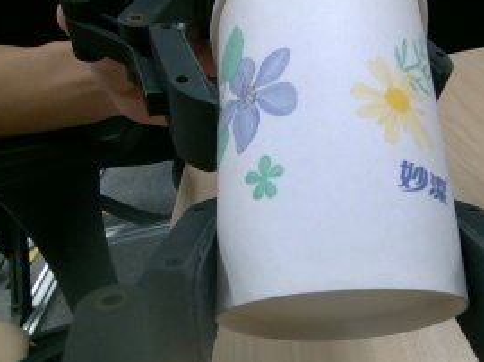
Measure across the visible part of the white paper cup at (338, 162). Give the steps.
Real size ~ 4.2 cm
Opposite edges: (220, 165), (445, 160)
Apparent size = sqrt((445 - 220)**2 + (165 - 160)**2) = 225 px
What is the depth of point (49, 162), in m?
0.330
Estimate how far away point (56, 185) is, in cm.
35.6
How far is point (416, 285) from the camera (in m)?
0.062
